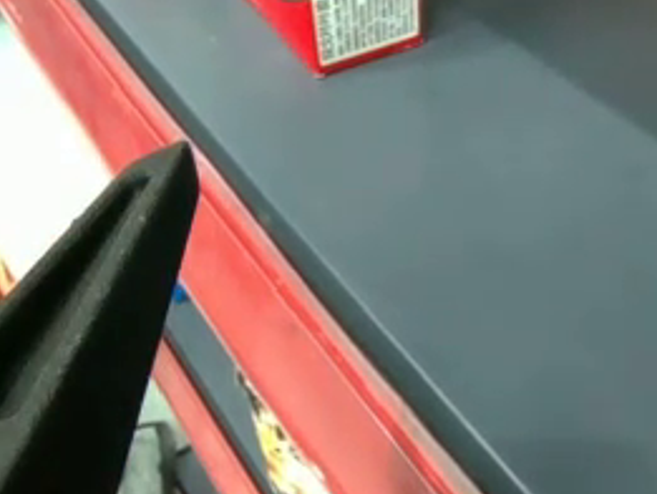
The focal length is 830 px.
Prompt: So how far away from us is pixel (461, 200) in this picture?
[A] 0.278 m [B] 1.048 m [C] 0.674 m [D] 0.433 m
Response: [A]

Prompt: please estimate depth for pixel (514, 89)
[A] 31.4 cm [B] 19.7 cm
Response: [A]

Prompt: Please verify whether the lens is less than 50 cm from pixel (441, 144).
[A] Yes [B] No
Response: [A]

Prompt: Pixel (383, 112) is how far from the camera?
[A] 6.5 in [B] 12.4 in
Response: [B]

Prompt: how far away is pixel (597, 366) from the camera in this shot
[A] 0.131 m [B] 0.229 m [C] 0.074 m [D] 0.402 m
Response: [B]

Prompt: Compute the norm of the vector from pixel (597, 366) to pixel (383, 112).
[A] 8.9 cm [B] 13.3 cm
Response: [B]

